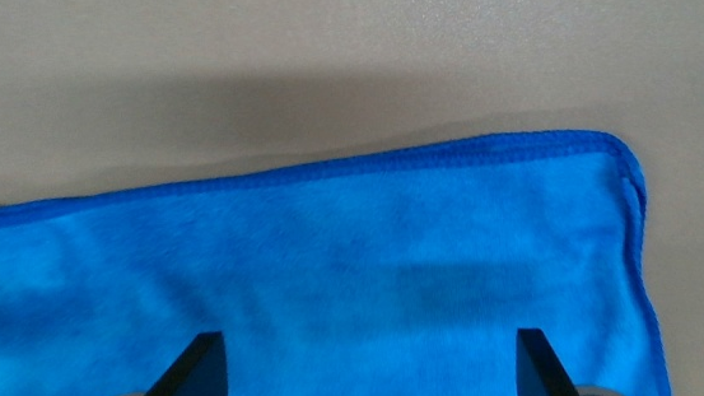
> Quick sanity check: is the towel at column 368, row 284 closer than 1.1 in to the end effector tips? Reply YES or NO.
NO.
